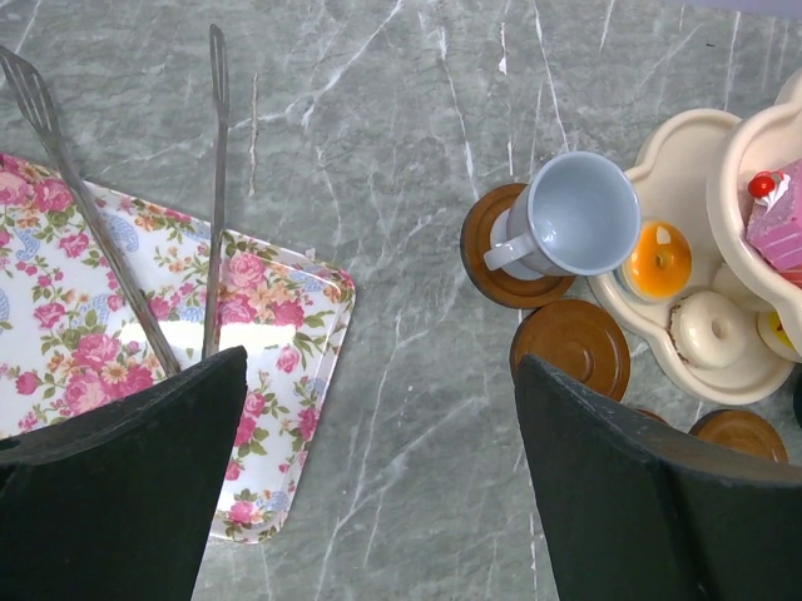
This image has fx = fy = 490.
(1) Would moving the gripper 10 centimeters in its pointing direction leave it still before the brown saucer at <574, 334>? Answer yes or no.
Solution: yes
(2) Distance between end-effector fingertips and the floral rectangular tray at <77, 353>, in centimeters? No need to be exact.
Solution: 30 centimeters
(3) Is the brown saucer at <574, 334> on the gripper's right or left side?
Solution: right
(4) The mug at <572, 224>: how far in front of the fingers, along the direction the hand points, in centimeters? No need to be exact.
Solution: 22 centimeters
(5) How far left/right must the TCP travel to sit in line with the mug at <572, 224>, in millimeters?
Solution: 141 millimeters right
